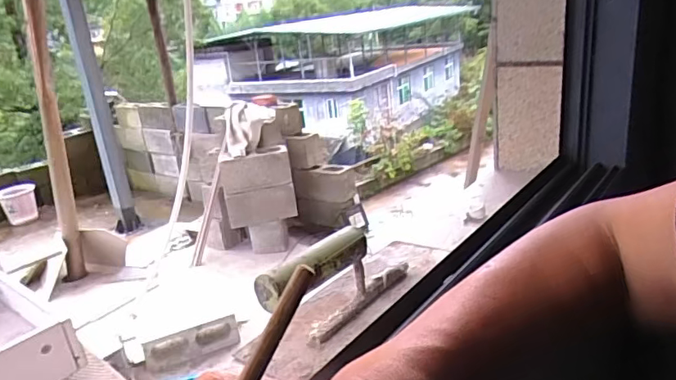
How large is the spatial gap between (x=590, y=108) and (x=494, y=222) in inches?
11.20

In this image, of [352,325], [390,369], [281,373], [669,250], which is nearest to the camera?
[390,369]

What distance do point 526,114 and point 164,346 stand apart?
2.047 meters

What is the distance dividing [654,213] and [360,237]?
23.8cm

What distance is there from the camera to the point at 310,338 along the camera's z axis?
450mm

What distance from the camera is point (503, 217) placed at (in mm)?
588

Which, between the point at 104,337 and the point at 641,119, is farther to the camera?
the point at 104,337

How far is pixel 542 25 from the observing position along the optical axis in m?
0.732

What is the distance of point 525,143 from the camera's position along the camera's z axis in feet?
2.649

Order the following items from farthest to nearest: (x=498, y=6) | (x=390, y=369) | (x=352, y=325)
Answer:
(x=498, y=6) > (x=352, y=325) > (x=390, y=369)

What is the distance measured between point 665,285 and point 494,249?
0.282m

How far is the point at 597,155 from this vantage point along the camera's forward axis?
2.378 feet

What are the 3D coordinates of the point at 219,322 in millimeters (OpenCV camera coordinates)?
(-552, 617, 2408)

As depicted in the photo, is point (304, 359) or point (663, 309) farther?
point (304, 359)

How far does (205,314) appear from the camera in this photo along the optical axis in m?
2.522

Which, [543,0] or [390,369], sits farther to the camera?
[543,0]

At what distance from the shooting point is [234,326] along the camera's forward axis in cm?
242.6

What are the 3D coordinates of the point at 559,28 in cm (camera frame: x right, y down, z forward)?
(30.9, -22.5, 72.0)

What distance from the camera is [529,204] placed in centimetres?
63.4

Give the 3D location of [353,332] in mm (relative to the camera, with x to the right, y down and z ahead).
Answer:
(13, 127, 458)

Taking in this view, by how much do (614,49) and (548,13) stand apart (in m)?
0.101

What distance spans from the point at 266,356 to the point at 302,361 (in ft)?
0.869

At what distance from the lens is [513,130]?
81.4 cm
